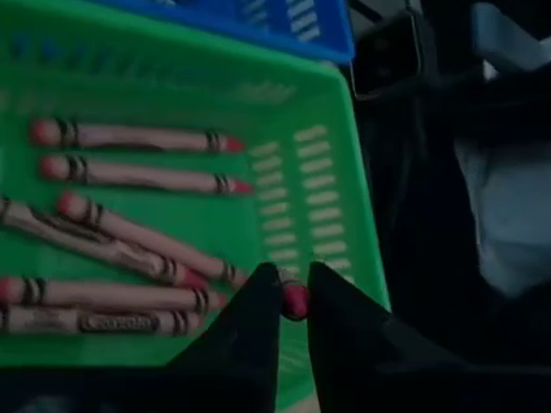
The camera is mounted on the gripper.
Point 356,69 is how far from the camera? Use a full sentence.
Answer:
Seen from the camera, point 356,69 lies at a depth of 10.3 in.
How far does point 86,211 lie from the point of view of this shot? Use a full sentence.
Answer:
The depth of point 86,211 is 5.5 in.
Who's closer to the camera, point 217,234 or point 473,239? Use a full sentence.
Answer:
Checking point 217,234 against point 473,239, the one with less depth is point 217,234.
